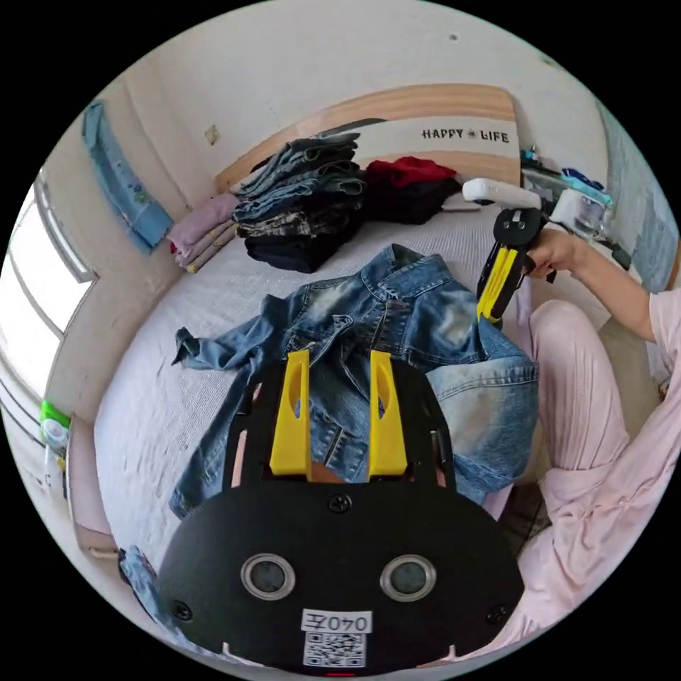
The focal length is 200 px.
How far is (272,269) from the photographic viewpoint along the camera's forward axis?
0.74 m

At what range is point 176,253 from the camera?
3.923 feet

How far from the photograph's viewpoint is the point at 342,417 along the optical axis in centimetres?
30.2

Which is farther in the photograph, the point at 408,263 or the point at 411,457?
the point at 408,263

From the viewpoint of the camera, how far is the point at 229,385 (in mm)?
462

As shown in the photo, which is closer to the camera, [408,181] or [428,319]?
[428,319]

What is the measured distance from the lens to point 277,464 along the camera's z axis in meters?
0.06

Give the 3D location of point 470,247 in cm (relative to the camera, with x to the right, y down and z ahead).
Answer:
(36.2, -28.3, 46.3)

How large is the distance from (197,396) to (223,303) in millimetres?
414

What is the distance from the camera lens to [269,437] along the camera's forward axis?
0.227 feet

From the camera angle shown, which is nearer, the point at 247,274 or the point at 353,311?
the point at 353,311

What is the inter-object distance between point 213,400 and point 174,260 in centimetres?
179.9

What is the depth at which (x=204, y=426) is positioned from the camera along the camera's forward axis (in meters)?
0.41

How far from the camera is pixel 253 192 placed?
21.13 inches

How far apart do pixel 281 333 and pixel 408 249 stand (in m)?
0.38

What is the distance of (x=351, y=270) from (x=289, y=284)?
8.56 inches

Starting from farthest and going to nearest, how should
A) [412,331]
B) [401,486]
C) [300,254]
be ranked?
1. [300,254]
2. [412,331]
3. [401,486]

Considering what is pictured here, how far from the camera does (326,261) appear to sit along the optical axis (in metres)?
0.63

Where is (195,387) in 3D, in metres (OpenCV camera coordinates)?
(-0.458, 0.128, 0.506)

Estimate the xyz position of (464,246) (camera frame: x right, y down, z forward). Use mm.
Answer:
(345, -286, 471)

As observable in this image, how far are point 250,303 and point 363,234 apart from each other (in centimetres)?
48.0

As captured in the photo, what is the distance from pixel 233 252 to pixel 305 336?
1.08 m

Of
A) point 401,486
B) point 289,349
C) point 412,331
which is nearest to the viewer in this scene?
point 401,486
